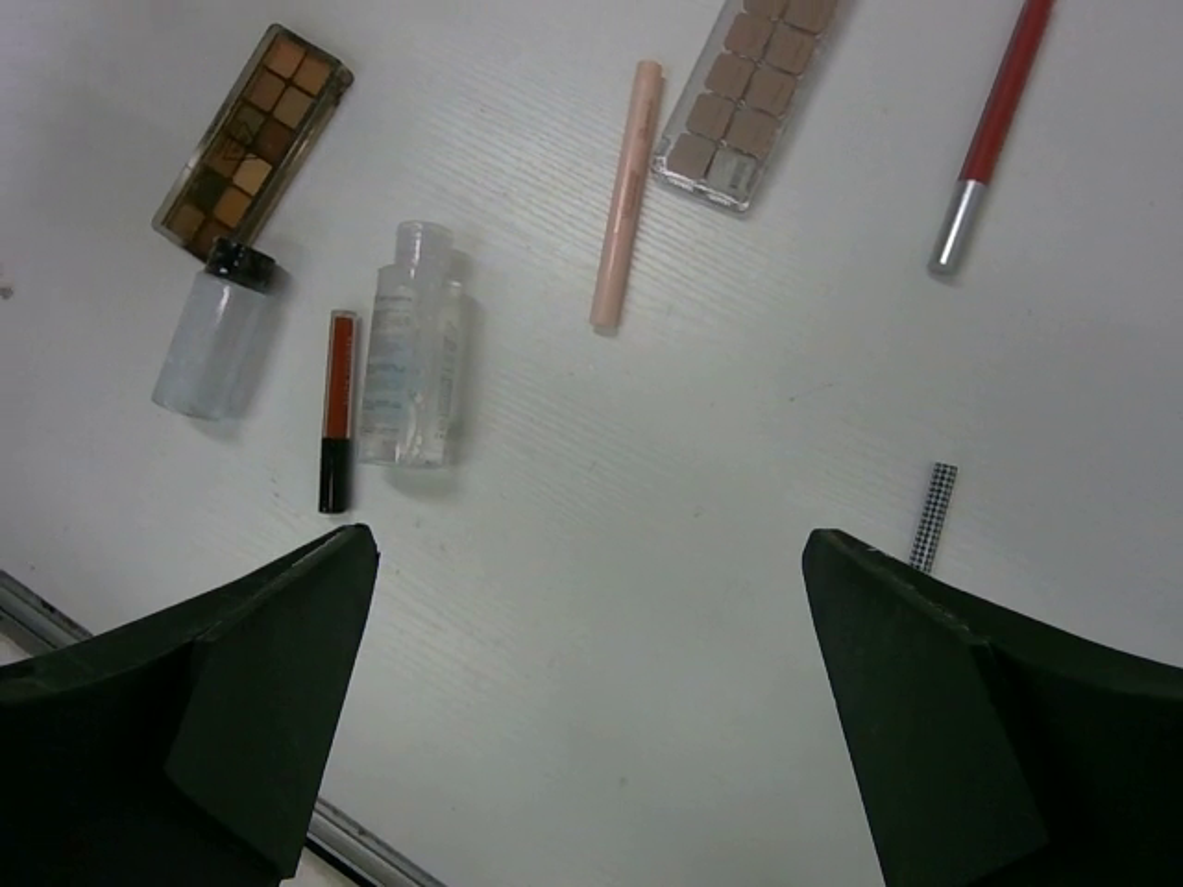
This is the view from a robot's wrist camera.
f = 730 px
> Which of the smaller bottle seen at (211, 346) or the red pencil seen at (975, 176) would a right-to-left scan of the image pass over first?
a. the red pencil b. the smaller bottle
a.
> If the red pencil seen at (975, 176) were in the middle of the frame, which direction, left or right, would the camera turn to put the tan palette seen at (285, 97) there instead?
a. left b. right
a.
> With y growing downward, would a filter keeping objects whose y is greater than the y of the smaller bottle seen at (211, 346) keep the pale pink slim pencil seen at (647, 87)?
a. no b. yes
a.
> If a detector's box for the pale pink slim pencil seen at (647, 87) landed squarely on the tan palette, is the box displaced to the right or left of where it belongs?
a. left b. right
a.
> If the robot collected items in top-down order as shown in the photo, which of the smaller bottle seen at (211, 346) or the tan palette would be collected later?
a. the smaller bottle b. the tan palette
a.
